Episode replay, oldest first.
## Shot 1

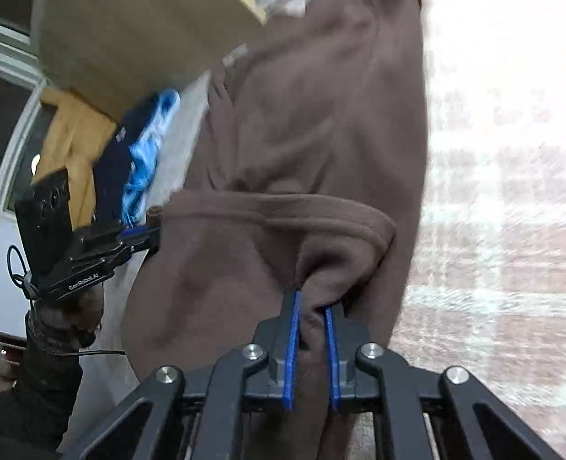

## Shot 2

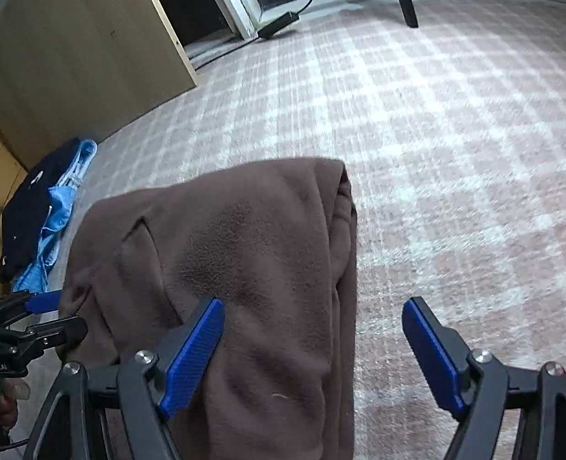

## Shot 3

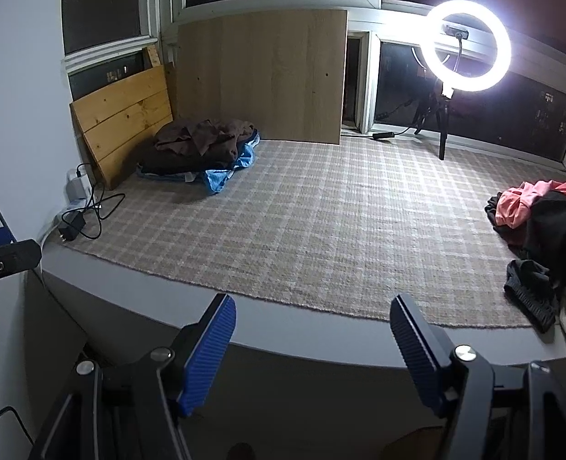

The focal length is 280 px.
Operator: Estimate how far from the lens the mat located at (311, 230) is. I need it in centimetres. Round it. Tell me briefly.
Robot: I'd estimate 49 cm.
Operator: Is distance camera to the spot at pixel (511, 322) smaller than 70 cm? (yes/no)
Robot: Yes
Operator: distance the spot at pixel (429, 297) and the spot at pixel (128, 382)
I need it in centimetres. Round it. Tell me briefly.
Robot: That's roughly 39 cm.
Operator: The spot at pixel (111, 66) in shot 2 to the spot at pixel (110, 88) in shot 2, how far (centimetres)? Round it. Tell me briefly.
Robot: The distance is about 4 cm.
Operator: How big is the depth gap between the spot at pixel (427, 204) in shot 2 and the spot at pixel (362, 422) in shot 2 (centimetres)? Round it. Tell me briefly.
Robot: Estimated 5 cm.
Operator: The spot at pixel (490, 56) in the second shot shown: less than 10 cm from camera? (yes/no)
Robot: No
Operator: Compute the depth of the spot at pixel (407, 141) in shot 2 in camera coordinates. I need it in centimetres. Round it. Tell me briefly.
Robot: That's 23 cm.
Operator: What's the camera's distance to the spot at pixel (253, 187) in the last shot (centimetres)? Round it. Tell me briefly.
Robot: I'd say 60 cm.
